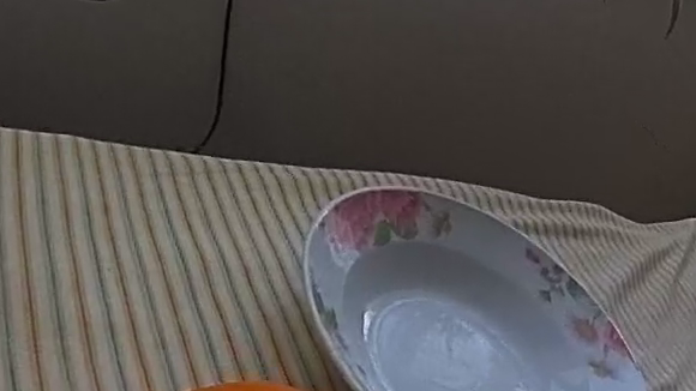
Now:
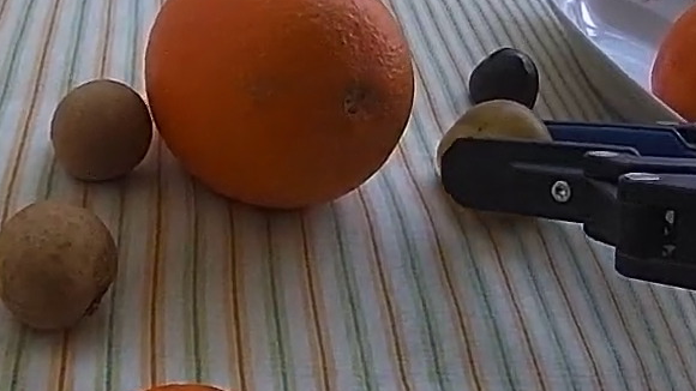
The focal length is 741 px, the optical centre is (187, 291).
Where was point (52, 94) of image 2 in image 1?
out of view
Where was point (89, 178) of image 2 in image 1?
out of view
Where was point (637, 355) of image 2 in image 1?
out of view
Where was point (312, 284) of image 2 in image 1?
out of view
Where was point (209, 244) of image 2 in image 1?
out of view
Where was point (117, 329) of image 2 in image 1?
out of view
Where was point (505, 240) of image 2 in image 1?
out of view
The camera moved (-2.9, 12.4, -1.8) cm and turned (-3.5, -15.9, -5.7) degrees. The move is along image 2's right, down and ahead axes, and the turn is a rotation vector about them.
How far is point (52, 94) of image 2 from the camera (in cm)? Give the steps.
Same point in image 1: out of view, so can't triangulate
Depth: about 20.3 cm
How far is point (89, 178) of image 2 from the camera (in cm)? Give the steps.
Same point in image 1: out of view, so can't triangulate
Depth: about 17.9 cm
